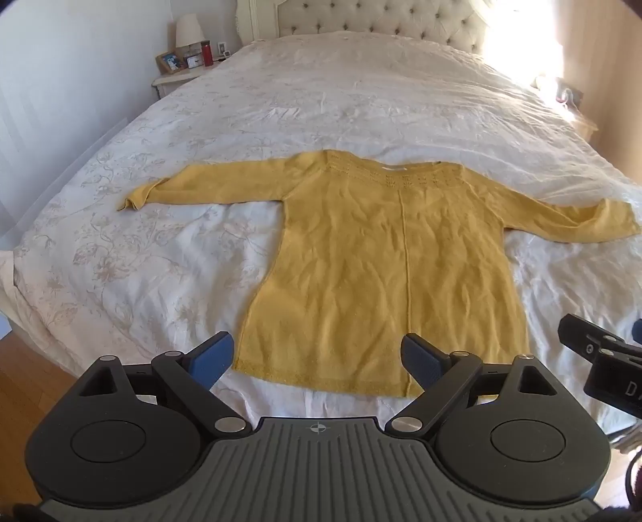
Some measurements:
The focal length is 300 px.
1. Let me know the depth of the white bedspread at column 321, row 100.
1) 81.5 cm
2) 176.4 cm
1)
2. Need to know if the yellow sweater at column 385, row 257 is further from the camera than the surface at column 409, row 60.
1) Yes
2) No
2)
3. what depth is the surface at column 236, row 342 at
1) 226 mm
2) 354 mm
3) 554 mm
2)
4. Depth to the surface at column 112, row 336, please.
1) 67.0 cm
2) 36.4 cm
2)
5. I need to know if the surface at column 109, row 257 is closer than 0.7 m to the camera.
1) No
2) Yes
2)
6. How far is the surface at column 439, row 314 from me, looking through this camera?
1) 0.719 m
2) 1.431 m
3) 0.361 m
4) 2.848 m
3)
